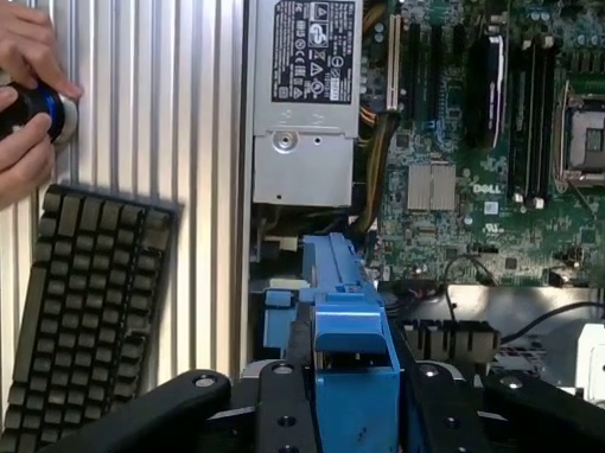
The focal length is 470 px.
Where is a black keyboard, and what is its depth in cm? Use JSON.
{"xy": [84, 319], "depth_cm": 44.2}
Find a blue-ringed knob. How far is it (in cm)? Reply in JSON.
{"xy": [45, 107], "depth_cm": 42.6}
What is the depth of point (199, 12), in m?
0.461
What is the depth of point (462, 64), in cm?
44.3
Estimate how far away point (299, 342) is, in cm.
12.9
